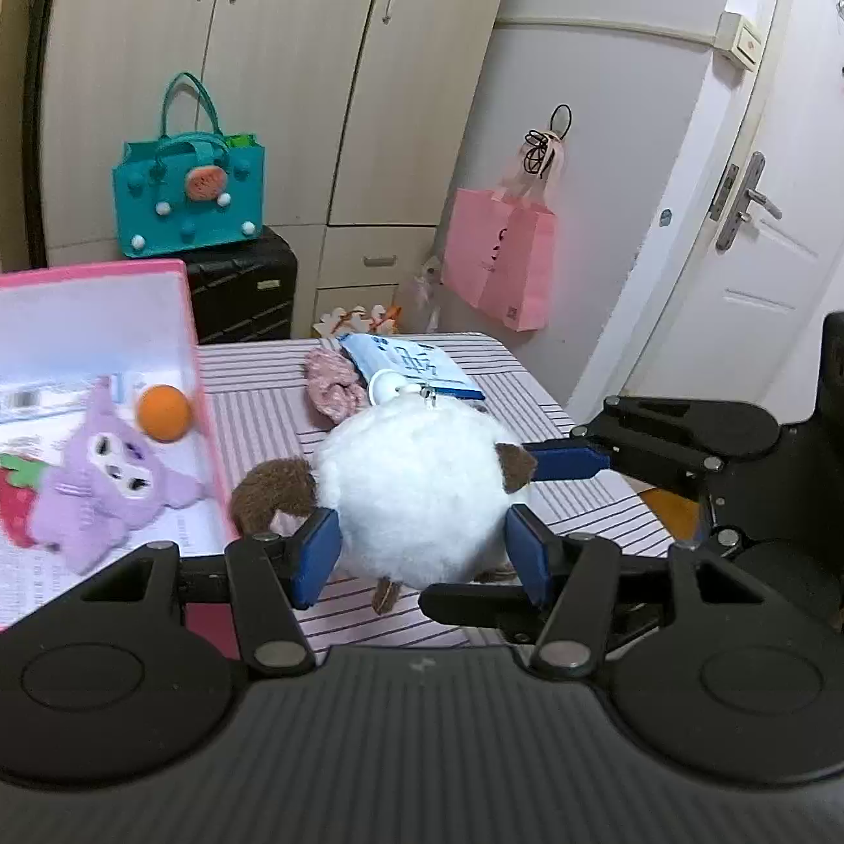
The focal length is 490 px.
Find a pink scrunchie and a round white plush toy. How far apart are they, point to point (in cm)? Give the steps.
Pink scrunchie: at (332, 389), depth ≈ 38.4 cm
Round white plush toy: at (413, 493), depth ≈ 14.9 cm
Gap in the image plane ≈ 7.7 cm
Depth gap = 38.4 - 14.9 = 23.5 cm
Total distance = √(gap in the image plane² + depth gap²) = √(7.7² + 23.5²) = 24.7 cm
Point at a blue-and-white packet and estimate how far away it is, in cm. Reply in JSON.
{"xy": [419, 368], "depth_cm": 45.8}
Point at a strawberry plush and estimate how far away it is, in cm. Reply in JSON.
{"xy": [13, 504], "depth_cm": 21.7}
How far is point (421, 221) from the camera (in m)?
1.305
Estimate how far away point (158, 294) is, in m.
0.347
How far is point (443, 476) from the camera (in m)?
0.153
